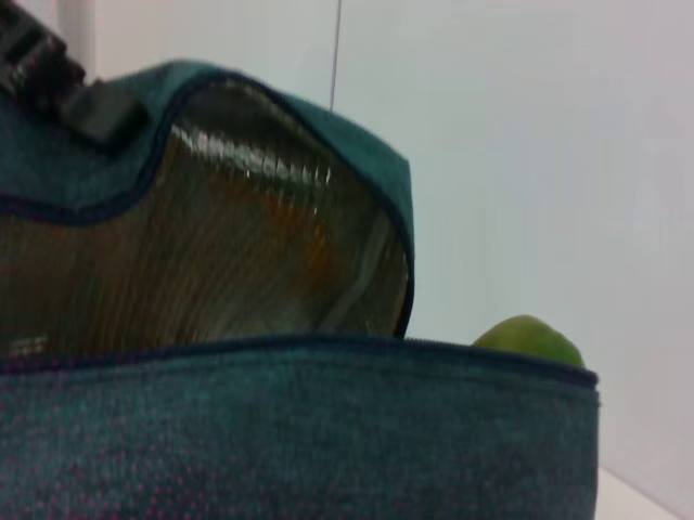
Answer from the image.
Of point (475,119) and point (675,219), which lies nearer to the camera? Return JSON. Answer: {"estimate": "point (675,219)"}
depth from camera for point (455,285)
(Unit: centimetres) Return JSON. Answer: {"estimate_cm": 48.0}
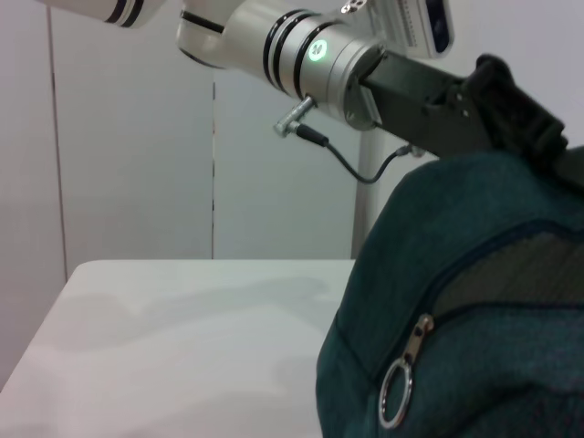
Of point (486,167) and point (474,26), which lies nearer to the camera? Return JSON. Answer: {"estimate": "point (486,167)"}
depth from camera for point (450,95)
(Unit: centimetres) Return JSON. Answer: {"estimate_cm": 30.0}
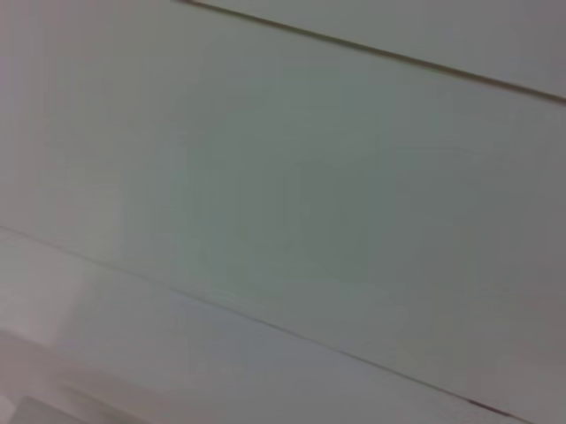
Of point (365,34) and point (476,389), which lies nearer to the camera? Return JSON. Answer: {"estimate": "point (365,34)"}
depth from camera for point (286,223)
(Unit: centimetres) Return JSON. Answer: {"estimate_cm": 46.5}
